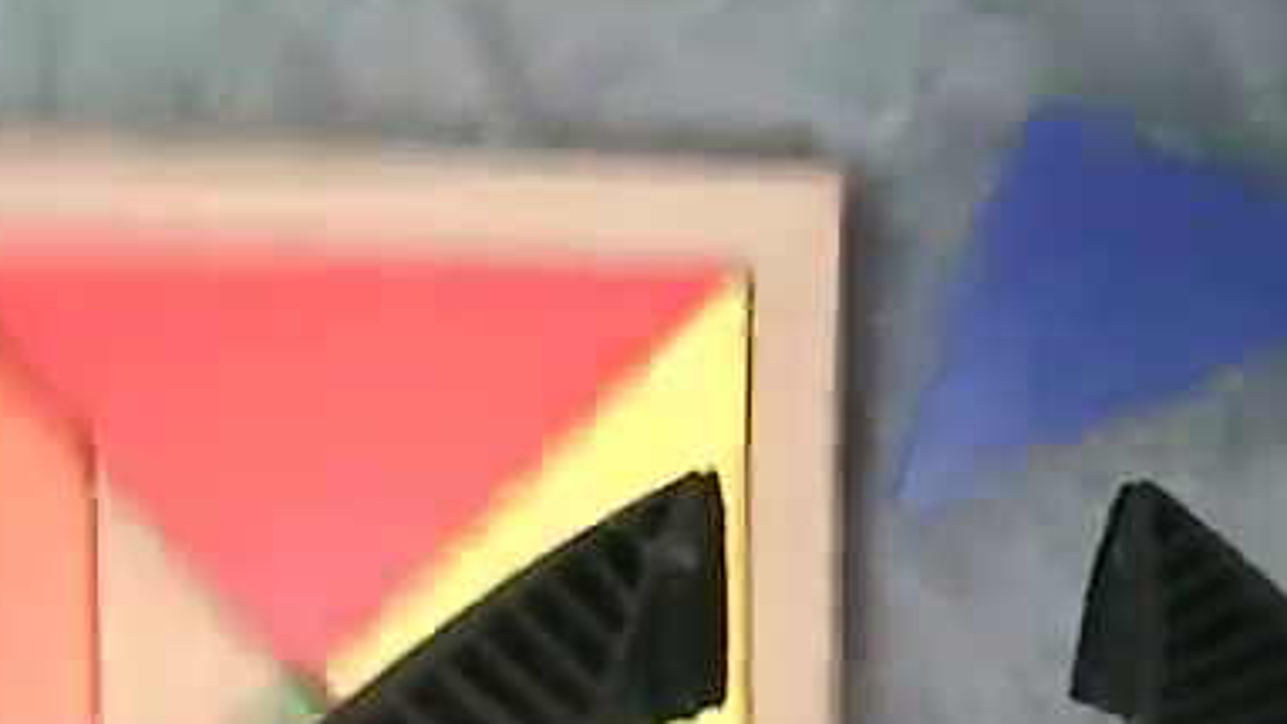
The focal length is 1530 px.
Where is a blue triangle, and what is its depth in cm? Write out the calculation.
Location: (1137, 298)
Edge pixels: (1063, 104), (1184, 393)
Apparent size = √((1184 - 1063)² + (393 - 104)²) = 313 px
Real size ≈ 3.4 cm
Depth = focal length × real size / apparent size = 1530 × 3.4 / 313 = 16.6 cm
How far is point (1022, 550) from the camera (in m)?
0.177
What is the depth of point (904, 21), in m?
0.174
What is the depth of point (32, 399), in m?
0.182
